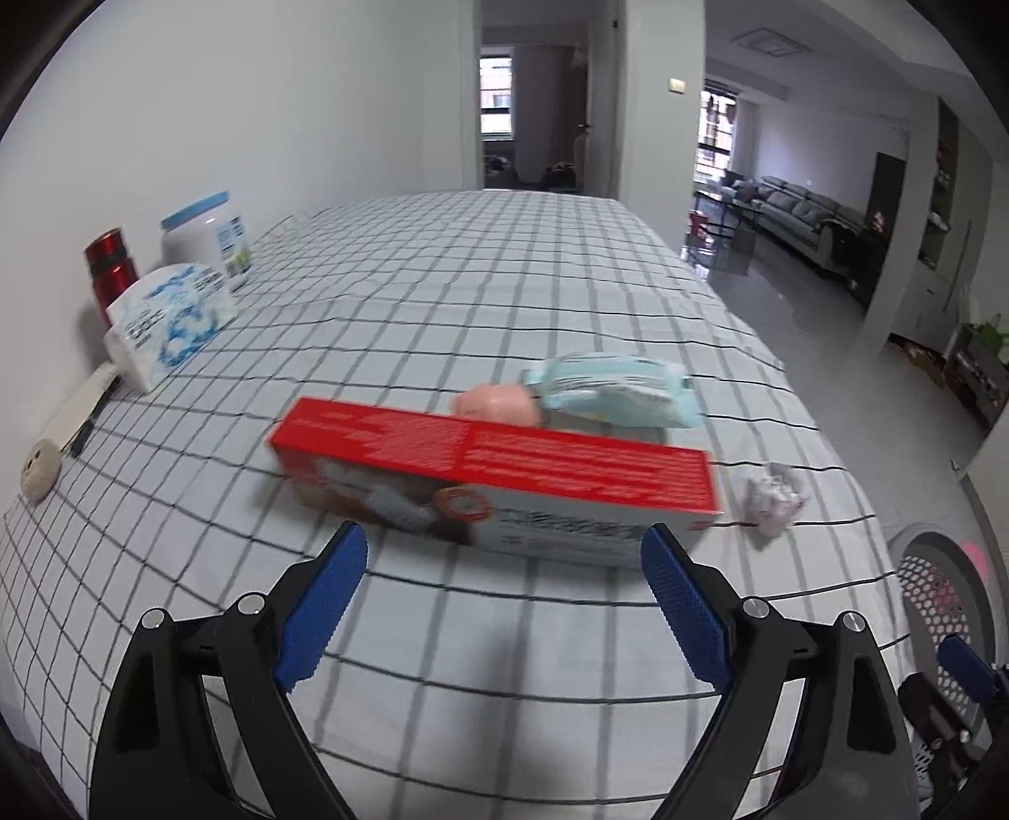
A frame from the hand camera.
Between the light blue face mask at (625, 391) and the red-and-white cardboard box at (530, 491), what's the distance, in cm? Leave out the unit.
10.8
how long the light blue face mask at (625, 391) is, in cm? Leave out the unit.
11.7
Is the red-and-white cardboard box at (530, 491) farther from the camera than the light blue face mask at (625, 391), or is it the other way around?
light blue face mask
